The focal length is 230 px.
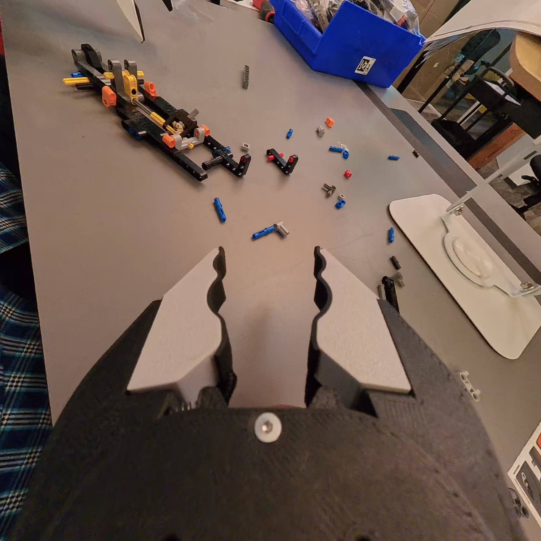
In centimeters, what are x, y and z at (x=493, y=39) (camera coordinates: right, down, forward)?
(290.6, -301.6, 296.1)

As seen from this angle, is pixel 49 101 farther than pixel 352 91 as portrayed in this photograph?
No

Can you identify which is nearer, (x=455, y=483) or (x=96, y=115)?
(x=455, y=483)

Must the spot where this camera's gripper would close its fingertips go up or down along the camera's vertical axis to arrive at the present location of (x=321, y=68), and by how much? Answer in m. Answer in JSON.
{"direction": "up", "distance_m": 0.398}

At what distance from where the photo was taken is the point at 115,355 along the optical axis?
69 mm

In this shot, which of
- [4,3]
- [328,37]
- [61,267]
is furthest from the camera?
[328,37]

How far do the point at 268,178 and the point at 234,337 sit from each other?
0.180m

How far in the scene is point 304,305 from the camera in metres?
0.192

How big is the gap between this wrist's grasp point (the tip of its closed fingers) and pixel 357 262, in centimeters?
12.6

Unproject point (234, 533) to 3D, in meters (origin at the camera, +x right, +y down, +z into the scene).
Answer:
(-0.006, 0.043, 0.037)

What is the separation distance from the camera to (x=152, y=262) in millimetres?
165

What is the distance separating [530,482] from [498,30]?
16.865 ft

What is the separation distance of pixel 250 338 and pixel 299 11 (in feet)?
2.042

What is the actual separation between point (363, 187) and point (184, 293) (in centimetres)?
30.5

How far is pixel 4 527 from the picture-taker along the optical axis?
120mm

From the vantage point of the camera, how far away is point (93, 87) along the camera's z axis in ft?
0.719

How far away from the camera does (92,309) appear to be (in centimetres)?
13.8

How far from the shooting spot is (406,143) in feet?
1.483

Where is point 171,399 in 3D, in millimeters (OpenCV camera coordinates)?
(-26, 34, 59)

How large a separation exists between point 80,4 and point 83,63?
15.9cm

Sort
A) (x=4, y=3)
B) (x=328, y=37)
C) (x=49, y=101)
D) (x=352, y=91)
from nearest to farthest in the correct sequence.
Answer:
(x=49, y=101) < (x=4, y=3) < (x=328, y=37) < (x=352, y=91)

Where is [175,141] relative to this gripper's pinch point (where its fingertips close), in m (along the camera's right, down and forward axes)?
(-0.087, -0.104, 0.056)

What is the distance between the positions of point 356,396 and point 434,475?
0.073 ft

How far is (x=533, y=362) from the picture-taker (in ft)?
0.853

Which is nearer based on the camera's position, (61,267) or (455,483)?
(455,483)

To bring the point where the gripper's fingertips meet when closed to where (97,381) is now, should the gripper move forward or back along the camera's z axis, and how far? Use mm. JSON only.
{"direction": "back", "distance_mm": 91}

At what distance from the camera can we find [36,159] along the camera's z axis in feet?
0.560
